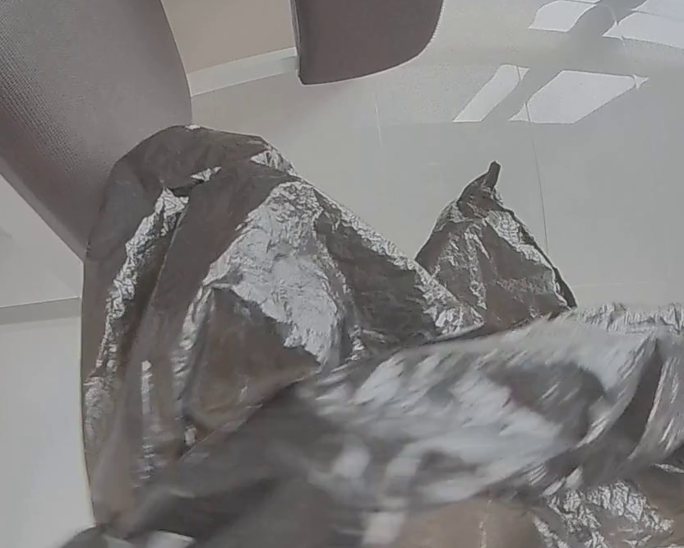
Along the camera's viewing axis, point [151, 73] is 364 mm out.
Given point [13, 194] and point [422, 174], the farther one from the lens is point [422, 174].
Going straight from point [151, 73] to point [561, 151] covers 1056 mm.
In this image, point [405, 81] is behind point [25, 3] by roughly 920 mm.
